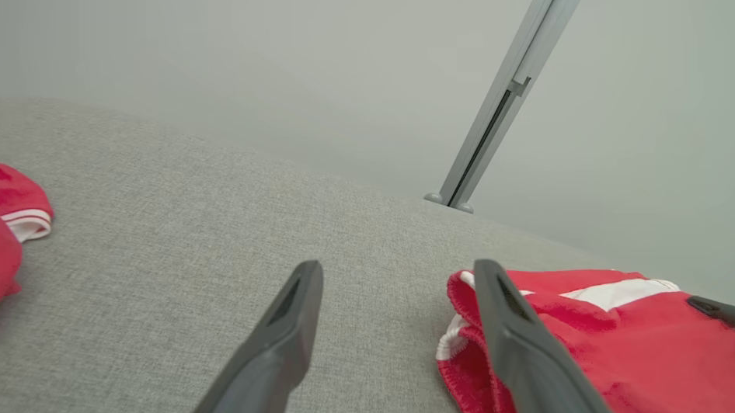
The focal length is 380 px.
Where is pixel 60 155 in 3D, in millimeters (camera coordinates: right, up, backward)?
(-217, 36, -292)

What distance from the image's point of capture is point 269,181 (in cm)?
35.2

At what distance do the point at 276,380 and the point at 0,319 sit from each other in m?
0.174

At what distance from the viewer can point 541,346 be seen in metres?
0.070

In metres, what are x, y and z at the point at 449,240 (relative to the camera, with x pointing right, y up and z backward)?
(0.078, -0.032, -0.352)

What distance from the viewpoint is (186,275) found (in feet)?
0.724

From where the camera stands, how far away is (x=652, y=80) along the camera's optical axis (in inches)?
25.50

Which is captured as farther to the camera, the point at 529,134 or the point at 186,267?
the point at 529,134

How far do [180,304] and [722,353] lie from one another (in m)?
0.358

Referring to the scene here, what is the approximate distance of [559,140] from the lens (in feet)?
2.327

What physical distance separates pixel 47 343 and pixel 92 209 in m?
0.102

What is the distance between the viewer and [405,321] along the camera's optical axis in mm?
238

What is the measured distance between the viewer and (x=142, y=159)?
1.041 feet

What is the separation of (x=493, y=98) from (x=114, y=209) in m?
0.607

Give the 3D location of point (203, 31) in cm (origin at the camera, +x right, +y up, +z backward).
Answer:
(-25.0, 26.9, -63.9)

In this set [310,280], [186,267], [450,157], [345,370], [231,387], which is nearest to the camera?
[231,387]

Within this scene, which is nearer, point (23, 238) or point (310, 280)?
point (310, 280)

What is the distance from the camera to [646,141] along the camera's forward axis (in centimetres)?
70.1

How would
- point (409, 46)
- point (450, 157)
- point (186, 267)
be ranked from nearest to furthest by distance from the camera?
point (186, 267), point (409, 46), point (450, 157)

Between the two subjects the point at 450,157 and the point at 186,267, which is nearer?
the point at 186,267

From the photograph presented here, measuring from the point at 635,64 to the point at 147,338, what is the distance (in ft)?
2.608

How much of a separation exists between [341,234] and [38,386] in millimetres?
194

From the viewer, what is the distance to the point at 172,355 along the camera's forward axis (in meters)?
0.178
